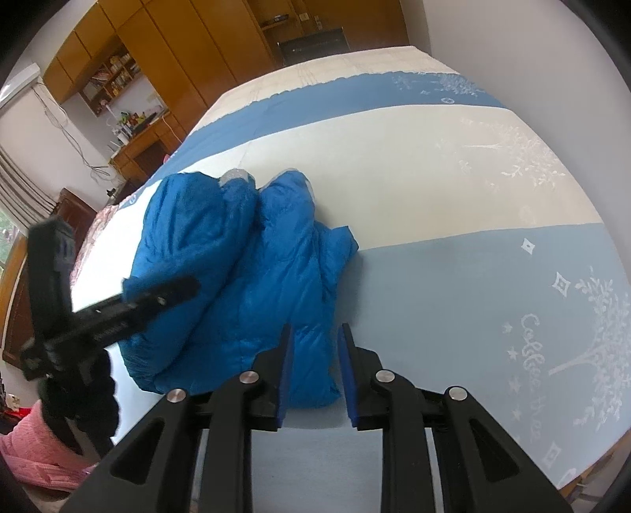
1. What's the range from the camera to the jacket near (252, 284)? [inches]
Depth: 8.9 in.
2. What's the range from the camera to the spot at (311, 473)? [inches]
Depth: 6.5 in.
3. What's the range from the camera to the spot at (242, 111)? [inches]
Depth: 26.1 in.
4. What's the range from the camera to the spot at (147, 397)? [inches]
Depth: 9.9 in.
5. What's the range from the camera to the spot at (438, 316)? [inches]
Depth: 8.2 in.
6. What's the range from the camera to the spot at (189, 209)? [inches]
Depth: 8.5 in.
